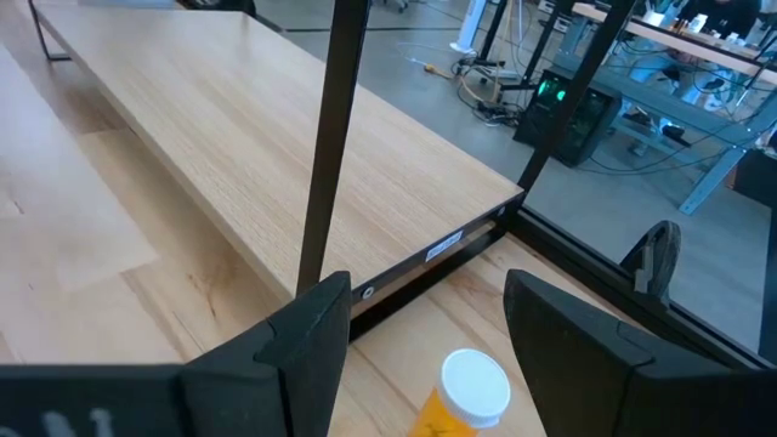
How far is the yellow medicine bottle from my fingertips? Report lengths in m.
0.059 meters
